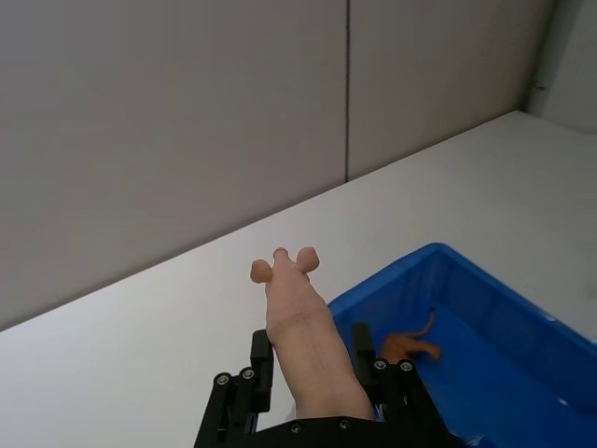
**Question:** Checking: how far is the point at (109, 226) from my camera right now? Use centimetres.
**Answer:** I'd say 41.5 centimetres.

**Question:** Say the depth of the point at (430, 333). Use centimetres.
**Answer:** Depth: 35.5 centimetres.

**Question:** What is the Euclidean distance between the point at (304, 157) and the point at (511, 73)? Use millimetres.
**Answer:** Best guess: 455 millimetres.

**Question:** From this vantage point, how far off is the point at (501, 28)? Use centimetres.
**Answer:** Approximately 59.7 centimetres.

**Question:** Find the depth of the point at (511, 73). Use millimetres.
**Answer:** Estimated at 676 millimetres.

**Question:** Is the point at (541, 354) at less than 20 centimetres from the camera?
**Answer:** No.

